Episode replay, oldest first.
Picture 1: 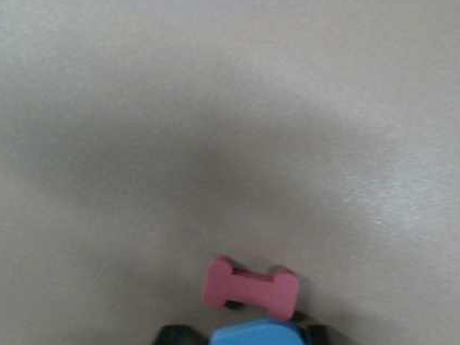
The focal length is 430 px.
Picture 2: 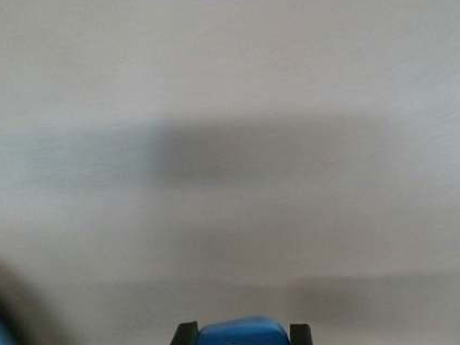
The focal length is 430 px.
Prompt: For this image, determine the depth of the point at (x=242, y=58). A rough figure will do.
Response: 202 millimetres

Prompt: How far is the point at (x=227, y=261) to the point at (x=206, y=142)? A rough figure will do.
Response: 60 millimetres

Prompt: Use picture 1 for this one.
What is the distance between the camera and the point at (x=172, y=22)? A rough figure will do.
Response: 149 millimetres

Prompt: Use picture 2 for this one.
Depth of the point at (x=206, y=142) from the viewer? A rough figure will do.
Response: 210 millimetres

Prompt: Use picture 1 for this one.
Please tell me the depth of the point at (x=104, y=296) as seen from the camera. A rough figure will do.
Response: 154 millimetres

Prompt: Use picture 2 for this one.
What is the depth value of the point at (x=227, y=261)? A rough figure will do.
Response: 213 millimetres

